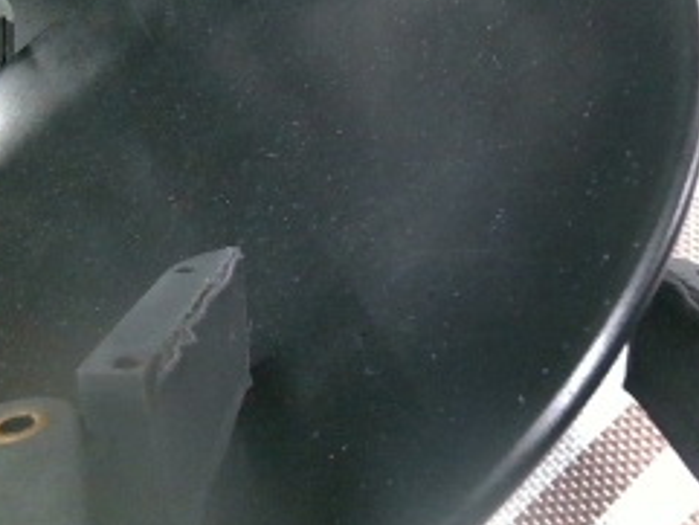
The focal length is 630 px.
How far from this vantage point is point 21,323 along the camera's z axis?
0.17m

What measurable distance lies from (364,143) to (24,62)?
0.13 metres

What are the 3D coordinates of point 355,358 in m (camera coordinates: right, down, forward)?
(0.001, 0.018, 0.118)

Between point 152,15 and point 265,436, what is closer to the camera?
point 265,436

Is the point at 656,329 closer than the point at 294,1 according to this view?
Yes

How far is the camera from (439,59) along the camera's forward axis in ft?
0.50

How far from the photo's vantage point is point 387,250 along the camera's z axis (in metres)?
0.13

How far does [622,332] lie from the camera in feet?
0.25

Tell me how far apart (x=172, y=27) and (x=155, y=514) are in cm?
18.0

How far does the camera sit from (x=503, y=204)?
0.394ft

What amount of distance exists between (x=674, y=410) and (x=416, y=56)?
107 mm

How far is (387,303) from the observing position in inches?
4.87

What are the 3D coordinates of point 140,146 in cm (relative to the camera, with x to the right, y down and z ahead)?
(-6.3, -3.5, 19.3)

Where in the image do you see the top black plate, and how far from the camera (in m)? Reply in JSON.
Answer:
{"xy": [323, 198], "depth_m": 0.154}

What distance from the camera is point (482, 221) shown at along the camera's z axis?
0.12 m

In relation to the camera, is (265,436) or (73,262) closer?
(265,436)

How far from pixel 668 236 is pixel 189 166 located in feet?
0.46

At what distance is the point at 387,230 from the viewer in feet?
0.45
